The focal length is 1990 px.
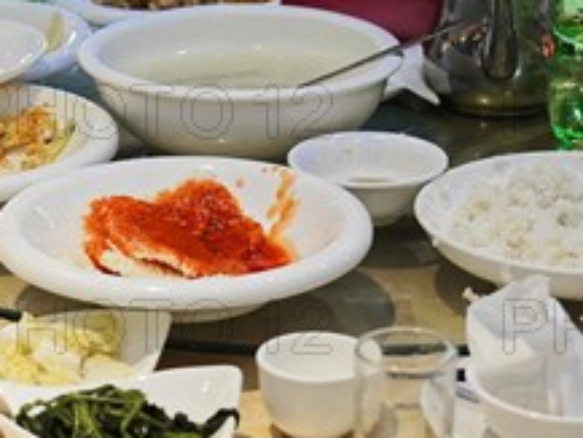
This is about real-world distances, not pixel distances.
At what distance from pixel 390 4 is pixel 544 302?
81 cm

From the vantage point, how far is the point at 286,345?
1648 mm

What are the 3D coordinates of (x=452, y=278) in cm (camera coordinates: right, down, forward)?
(15, 6, 189)

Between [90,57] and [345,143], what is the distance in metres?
0.29

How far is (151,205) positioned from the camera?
1901mm

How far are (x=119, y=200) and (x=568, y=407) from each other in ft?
1.70

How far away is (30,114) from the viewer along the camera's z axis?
2.11 m

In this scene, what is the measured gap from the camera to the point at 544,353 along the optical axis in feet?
5.20

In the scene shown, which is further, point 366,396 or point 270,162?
point 270,162

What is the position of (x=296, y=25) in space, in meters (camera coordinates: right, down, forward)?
(0.01, -0.22, 2.29)

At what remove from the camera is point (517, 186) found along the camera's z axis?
1.91 m

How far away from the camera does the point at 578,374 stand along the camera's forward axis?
160cm

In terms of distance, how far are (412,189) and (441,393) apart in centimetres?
46

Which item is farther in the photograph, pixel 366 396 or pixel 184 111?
pixel 184 111

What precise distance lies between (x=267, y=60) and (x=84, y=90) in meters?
0.24

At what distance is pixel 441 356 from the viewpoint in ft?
4.87

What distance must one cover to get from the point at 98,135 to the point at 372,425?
643 millimetres

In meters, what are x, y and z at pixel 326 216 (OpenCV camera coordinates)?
(0.03, 0.00, 1.86)

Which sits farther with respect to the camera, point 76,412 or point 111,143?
point 111,143

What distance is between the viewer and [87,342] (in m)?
1.69

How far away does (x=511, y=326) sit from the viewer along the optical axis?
5.25 ft
